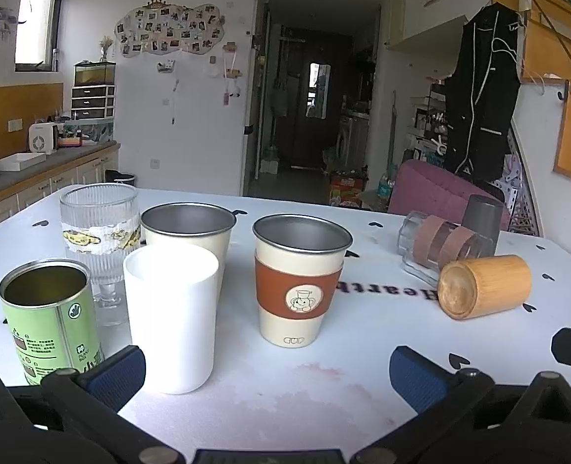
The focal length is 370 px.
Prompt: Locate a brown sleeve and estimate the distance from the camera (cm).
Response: (299, 281), 28 cm

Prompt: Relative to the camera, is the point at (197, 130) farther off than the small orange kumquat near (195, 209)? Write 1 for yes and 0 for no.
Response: I don't see any small orange kumquat in this image.

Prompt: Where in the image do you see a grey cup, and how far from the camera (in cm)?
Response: (484, 214), 49 cm

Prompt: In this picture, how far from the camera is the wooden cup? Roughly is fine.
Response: 35 cm

